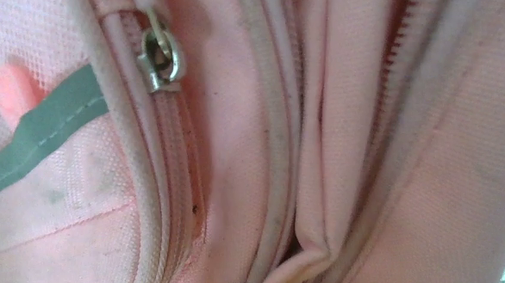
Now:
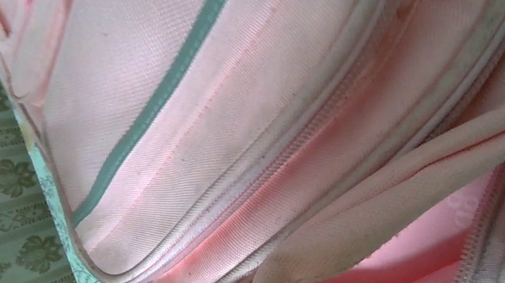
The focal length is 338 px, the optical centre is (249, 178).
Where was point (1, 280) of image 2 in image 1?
out of view
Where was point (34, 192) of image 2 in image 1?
out of view
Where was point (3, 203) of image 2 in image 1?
out of view
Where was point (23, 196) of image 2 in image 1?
out of view
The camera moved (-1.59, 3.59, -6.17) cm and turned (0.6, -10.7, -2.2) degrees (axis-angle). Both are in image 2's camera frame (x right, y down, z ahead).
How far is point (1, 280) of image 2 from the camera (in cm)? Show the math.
Match in image 1: out of view, so can't triangulate
Estimated depth ≈ 53.6 cm
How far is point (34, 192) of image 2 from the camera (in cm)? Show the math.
Match in image 1: out of view, so can't triangulate
Estimated depth ≈ 58.9 cm
